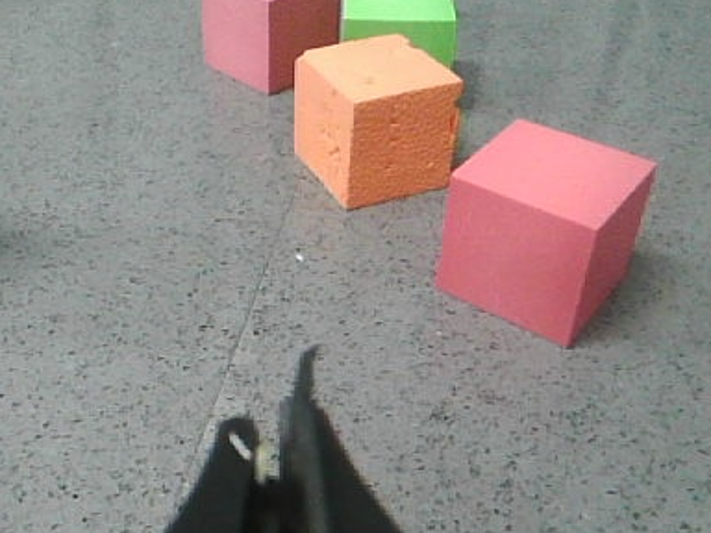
how far apart the spot at x=321, y=210 and the spot at x=237, y=356
I need it in centimetres. Answer in a sentence.
Answer:
distance from the spot at x=321, y=210 to the spot at x=237, y=356 is roughly 11.2 centimetres
Quick one: depth of the spot at x=443, y=19? I need it in centimetres. Answer in a sentence.
Answer:
The spot at x=443, y=19 sits 50.0 centimetres from the camera.
What is the true 3D distance from the spot at x=443, y=19 to the spot at x=706, y=517? I need it in centimetres. Answer in a sentence.
Answer:
The distance from the spot at x=443, y=19 to the spot at x=706, y=517 is 28.8 centimetres.
Say the depth of the spot at x=541, y=289. I need it in centimetres. Answer in a sentence.
Answer:
From the look of it, the spot at x=541, y=289 is 37.5 centimetres from the camera.
What is the depth value of the spot at x=321, y=210? I need it in centimetres. Answer in a sentence.
Answer:
The spot at x=321, y=210 appears at a camera distance of 45.4 centimetres.
What distance is there between the spot at x=702, y=56 and the spot at x=393, y=511? I need it in centimetres. Answer in a sentence.
Answer:
The spot at x=702, y=56 and the spot at x=393, y=511 sit about 42.7 centimetres from each other.
